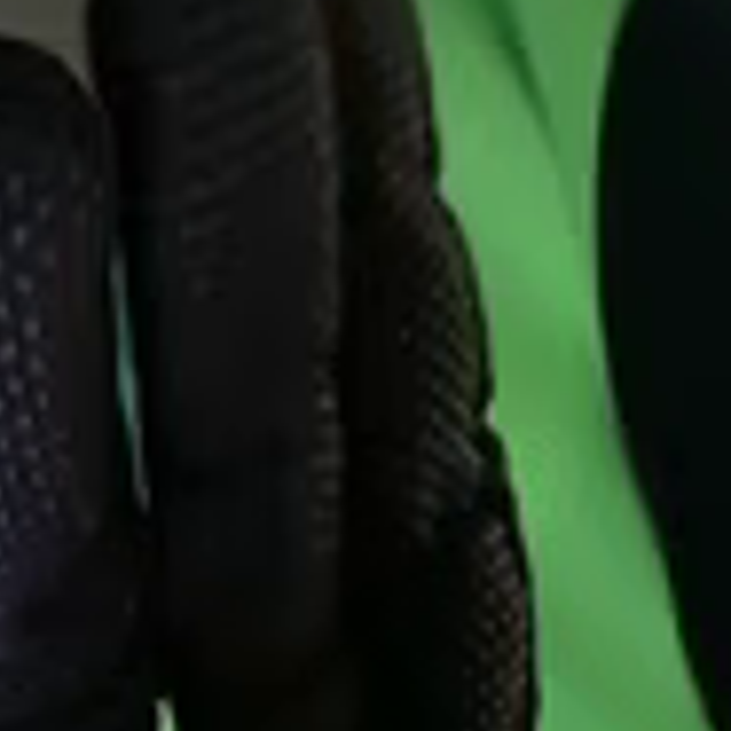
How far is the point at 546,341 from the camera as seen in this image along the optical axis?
1448mm

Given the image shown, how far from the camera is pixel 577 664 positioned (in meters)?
1.533

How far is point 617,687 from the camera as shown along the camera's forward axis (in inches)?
61.29

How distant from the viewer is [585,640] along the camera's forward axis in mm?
1534

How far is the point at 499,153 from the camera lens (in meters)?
1.408
